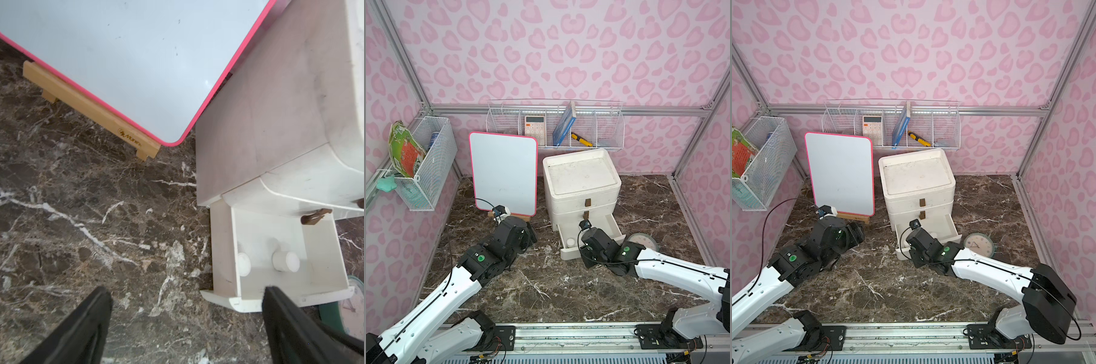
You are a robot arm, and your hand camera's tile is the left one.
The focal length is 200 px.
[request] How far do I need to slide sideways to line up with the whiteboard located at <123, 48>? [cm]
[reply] 7.5 centimetres left
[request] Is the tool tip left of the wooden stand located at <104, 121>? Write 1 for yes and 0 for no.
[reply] 0
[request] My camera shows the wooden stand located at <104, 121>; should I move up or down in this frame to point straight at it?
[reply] Up
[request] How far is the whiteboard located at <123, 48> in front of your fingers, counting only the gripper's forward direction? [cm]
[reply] 21.9 centimetres
